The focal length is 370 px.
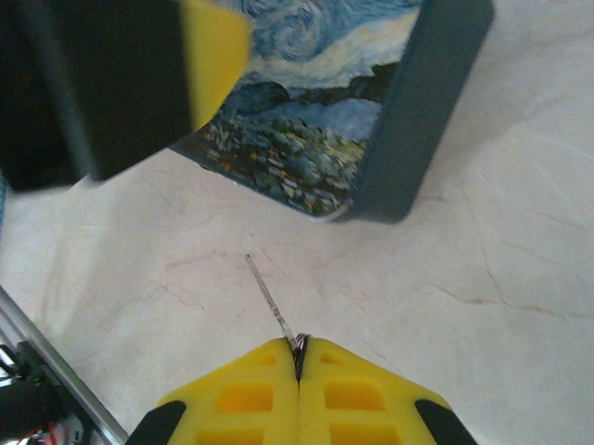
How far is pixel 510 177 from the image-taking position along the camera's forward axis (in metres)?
0.170

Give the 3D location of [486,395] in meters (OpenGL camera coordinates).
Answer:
(0.092, -0.081, -0.171)

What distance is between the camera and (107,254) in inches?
14.84

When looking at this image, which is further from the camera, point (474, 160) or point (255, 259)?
point (255, 259)

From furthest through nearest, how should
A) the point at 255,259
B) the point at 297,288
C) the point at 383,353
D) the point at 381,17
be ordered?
the point at 255,259
the point at 297,288
the point at 383,353
the point at 381,17

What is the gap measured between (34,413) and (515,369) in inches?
18.67

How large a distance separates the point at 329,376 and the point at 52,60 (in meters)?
0.093

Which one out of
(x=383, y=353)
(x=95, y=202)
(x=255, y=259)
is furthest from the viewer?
(x=95, y=202)

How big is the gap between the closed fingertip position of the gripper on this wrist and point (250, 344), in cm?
17.6

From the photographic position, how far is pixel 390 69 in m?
0.127

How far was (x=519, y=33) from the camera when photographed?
6.70 inches

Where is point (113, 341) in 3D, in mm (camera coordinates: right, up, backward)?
(-179, -118, -363)

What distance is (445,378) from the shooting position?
0.182 m

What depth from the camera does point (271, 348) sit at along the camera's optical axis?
0.278ft

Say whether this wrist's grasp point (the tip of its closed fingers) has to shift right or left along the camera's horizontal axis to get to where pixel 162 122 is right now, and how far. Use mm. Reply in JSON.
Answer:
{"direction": "left", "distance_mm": 39}

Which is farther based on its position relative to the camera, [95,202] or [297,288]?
[95,202]

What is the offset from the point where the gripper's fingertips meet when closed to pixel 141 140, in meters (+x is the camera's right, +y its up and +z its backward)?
(-0.045, 0.059, -0.011)

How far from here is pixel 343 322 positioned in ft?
0.710

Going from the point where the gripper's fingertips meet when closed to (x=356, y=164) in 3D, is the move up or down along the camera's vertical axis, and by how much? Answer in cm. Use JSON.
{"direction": "up", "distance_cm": 5.7}

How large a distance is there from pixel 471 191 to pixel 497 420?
108 mm

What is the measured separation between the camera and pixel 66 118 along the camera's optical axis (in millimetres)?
94

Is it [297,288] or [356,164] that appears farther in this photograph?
[297,288]

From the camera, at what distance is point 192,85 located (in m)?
0.103

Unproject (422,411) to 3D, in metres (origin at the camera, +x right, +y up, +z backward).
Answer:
(0.022, -0.031, -0.060)

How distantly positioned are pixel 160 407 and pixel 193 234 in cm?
24.4

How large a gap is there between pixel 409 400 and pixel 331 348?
2.4 cm
